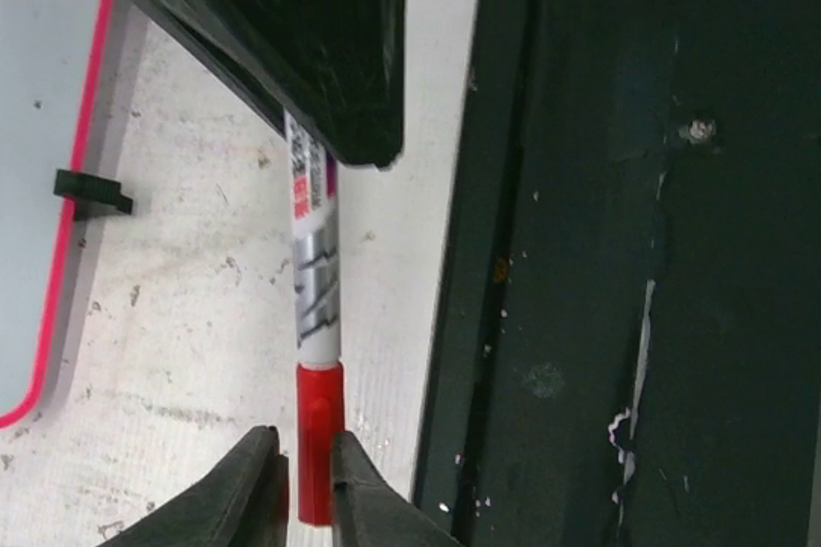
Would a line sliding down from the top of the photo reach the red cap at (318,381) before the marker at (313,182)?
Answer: no
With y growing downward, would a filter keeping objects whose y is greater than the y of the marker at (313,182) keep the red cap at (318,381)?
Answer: yes
